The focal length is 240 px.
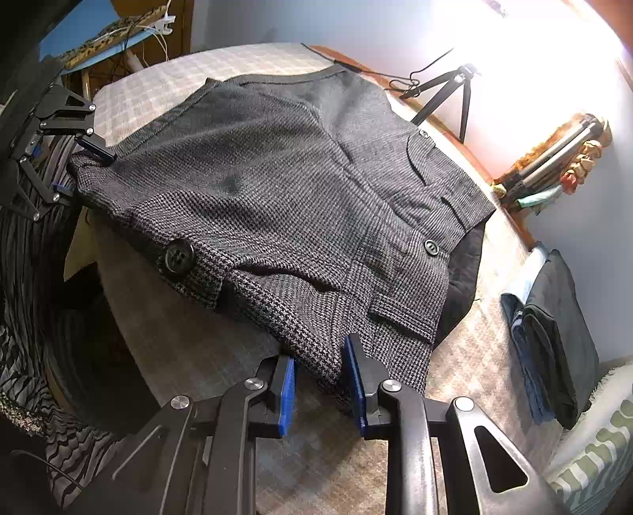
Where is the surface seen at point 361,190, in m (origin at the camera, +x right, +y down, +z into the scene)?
(0.039, -0.077, 0.216)

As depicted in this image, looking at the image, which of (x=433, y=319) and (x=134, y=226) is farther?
(x=433, y=319)

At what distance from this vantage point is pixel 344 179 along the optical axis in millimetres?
212

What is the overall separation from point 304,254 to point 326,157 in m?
0.106

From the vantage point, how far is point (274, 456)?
140mm

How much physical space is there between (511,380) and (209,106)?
49.7cm

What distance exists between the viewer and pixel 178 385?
14.0 centimetres

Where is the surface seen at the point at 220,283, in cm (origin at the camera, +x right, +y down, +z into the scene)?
(-4.5, 0.5, 10.6)

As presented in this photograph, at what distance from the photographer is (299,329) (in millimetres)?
105

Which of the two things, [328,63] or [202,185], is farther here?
[328,63]

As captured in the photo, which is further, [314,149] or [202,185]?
[314,149]

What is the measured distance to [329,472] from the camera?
14.4 cm

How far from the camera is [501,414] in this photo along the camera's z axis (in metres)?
0.201

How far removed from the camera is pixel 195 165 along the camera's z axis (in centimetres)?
17.7

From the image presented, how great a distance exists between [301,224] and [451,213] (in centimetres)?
19.5

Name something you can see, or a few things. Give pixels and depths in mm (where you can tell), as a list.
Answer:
- large black button [179, 254]: 103 mm
- plaid bed cover [166, 79]
- striped pillow [594, 468]
- small tripod [447, 91]: 297 mm

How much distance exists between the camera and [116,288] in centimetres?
14.7

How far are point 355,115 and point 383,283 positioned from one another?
21.7 cm
